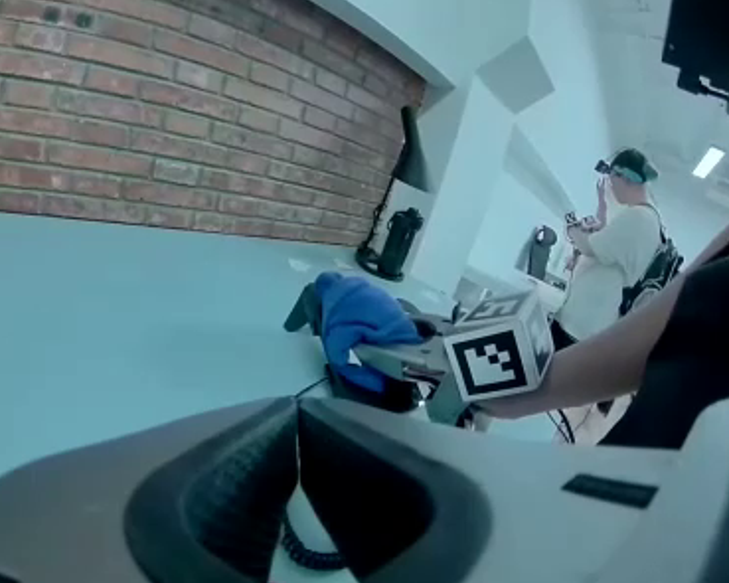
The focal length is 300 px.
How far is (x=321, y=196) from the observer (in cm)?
89.7

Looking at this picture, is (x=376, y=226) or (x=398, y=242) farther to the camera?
(x=376, y=226)

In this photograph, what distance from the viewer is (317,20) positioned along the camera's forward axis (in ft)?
1.96

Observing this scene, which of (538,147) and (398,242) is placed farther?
(538,147)

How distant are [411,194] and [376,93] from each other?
13.89 inches

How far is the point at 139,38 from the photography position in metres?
0.37

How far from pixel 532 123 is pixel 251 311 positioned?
161.5 centimetres

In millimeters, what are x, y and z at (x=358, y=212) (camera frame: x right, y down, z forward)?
(-16, -279, 1039)

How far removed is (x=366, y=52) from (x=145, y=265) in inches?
33.57

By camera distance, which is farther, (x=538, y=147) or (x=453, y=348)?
(x=538, y=147)

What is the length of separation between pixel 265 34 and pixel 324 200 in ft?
1.68

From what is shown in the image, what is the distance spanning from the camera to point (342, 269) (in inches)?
32.51

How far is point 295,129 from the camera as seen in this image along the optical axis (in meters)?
0.72

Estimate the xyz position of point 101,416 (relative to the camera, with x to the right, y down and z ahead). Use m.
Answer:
(-0.228, 0.124, 0.201)

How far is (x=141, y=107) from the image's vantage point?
448 mm

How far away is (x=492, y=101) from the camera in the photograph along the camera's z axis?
972 mm

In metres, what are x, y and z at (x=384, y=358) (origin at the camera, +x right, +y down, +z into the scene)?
(0.021, 0.070, 0.316)

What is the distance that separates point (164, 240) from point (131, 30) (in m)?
0.48

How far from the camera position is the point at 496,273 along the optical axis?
1.70 metres

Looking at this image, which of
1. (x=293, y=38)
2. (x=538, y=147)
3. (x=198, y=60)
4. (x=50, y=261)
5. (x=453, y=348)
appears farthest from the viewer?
(x=538, y=147)

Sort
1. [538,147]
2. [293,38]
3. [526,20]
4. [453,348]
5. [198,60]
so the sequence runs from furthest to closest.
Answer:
[538,147] > [526,20] > [293,38] > [198,60] > [453,348]

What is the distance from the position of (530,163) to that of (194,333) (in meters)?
1.97

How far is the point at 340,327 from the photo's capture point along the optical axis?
31.7 centimetres
